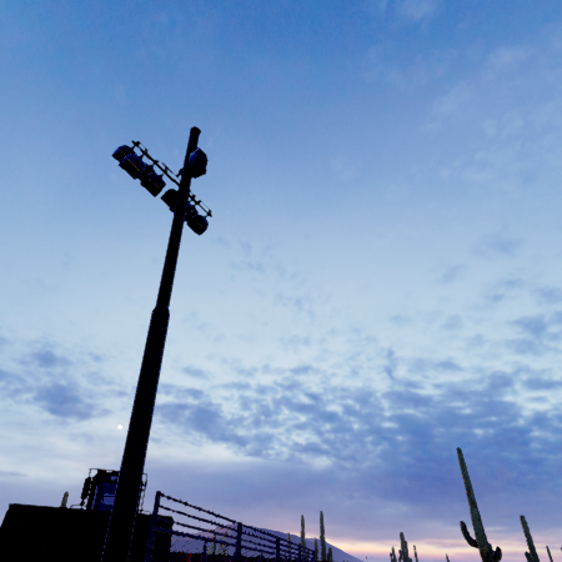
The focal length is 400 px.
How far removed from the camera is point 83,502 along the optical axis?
39.6 feet

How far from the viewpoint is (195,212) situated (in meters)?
10.8

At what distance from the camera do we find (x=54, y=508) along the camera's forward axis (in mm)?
8268

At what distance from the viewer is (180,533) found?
217 inches

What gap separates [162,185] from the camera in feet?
29.9

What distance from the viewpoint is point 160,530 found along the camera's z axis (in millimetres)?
4978

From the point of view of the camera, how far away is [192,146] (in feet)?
33.0
